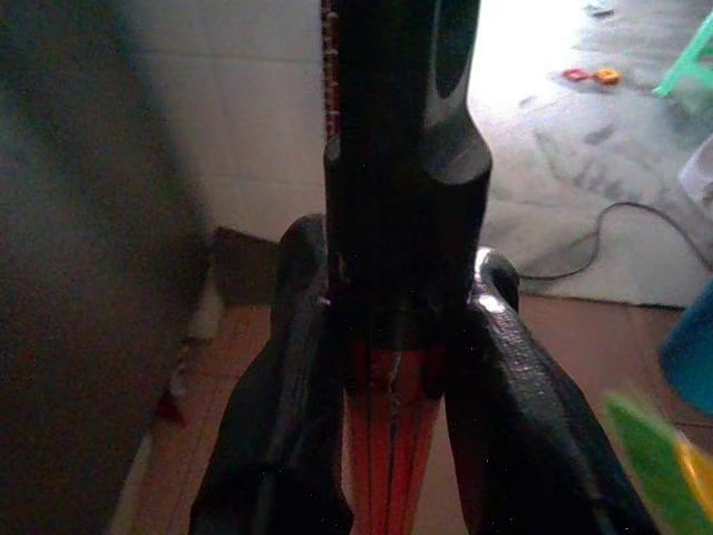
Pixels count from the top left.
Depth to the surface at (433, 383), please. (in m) 0.086
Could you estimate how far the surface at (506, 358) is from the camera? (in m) 0.068
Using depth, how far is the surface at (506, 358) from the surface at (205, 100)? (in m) 0.798
